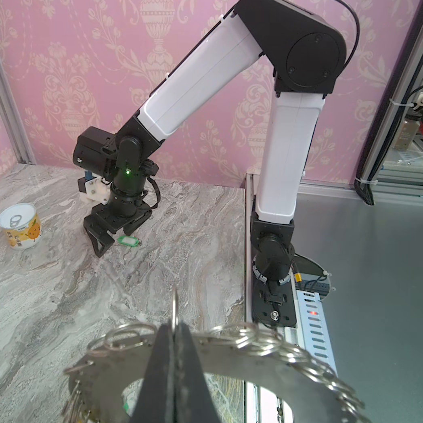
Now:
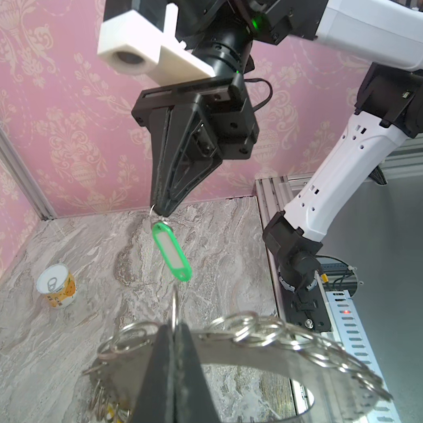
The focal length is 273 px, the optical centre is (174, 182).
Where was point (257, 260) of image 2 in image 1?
[234, 246]
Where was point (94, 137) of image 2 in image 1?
[93, 87]
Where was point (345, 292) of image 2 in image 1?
[316, 294]
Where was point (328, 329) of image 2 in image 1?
[293, 325]
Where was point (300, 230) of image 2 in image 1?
moved
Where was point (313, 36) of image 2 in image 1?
moved
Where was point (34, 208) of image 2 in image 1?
[13, 148]
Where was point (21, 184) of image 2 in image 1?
[5, 118]
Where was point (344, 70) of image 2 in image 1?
[360, 80]
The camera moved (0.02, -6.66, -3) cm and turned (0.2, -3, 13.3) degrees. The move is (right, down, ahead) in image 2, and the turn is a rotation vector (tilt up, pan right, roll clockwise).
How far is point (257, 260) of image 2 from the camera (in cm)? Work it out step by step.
Match in image 1: (234, 246)
Lens distortion: small, but non-square pixels can throw off triangulation
Depth ~ 60.3 cm
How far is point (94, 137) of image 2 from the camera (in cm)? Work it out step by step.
Match in image 1: (93, 87)
Lens distortion: small, but non-square pixels can throw off triangulation
Depth ~ 79.3 cm
